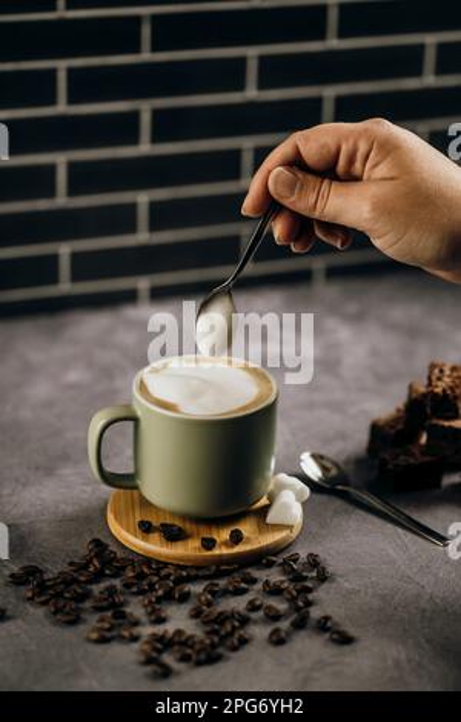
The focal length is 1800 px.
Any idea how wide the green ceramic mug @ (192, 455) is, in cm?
10.9 cm
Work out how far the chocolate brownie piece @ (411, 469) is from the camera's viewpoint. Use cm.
113.0 cm
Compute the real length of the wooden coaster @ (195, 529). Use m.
0.108 m
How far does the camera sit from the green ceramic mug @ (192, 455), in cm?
104.6 cm
